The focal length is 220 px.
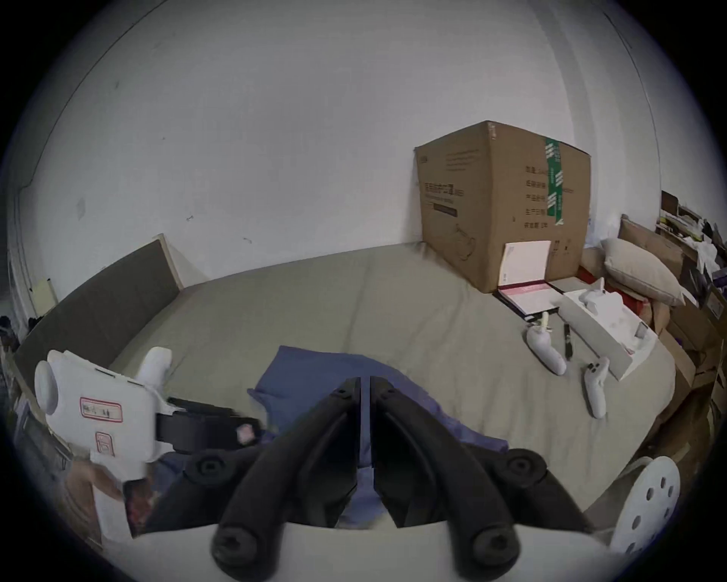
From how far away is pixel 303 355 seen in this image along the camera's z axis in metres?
0.456

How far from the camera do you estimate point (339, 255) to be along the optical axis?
3.471 ft

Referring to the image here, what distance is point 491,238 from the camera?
1.695 feet

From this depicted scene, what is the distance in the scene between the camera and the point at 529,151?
1.275 feet

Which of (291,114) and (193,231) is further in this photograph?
(193,231)

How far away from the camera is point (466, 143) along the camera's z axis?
491mm

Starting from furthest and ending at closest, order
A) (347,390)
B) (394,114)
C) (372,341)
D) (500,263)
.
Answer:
(394,114)
(500,263)
(372,341)
(347,390)

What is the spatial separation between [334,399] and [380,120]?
44.38 inches

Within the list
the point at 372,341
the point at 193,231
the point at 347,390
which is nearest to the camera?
the point at 347,390

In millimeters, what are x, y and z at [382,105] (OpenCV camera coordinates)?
(91, -882, 772)

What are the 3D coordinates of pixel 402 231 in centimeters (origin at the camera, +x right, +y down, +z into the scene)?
(20.3, -31.5, 108.5)

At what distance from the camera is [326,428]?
0.220 feet

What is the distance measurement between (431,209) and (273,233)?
2.561 feet

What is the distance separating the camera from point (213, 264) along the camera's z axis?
104.3 cm

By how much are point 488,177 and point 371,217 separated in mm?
657

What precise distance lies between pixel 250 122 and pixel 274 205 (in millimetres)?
460

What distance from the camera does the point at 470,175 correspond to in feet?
1.732

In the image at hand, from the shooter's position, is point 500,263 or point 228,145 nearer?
point 500,263

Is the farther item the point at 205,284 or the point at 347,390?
the point at 205,284

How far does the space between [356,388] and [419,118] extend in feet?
3.865

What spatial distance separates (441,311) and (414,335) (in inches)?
4.76

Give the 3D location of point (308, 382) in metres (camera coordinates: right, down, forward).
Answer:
(-0.106, 0.176, 0.384)

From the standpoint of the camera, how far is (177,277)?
3.348ft
